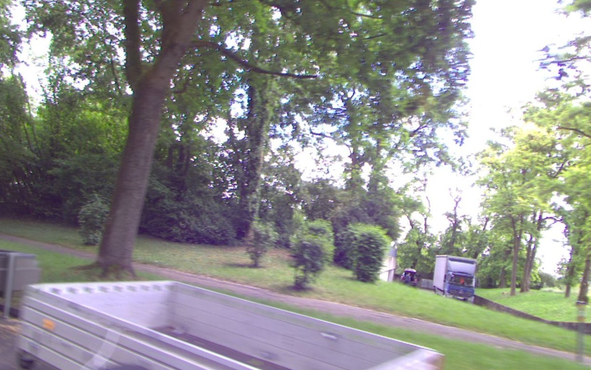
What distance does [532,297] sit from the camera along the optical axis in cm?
3414

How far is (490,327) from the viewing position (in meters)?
9.65

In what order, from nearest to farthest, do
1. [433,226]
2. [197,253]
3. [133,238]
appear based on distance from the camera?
[133,238]
[197,253]
[433,226]

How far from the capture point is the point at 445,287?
39.7m

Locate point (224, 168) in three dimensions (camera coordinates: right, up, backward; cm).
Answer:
(-369, 78, -2559)

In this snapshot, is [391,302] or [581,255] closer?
[391,302]

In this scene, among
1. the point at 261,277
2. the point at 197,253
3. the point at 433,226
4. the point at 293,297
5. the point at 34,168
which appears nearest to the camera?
the point at 293,297

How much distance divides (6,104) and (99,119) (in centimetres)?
822

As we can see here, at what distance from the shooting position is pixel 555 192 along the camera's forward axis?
65.5 ft

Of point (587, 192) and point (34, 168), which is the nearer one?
point (587, 192)

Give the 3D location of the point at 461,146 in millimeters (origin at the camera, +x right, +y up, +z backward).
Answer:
(10406, 2333, -29390)

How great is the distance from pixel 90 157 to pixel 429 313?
1811 cm

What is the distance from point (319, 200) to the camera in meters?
23.3

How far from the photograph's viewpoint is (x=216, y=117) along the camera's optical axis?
599 inches

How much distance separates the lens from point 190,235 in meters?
20.5

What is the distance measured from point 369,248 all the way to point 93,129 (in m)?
16.4

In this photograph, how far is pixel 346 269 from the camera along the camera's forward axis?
19.7m

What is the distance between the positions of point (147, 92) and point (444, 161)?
20.7 m

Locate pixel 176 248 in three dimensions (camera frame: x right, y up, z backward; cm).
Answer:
(-463, -239, -1888)

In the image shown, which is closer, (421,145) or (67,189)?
(67,189)

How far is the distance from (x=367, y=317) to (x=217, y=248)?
1167cm

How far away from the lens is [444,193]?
193 ft

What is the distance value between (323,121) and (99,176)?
1487cm
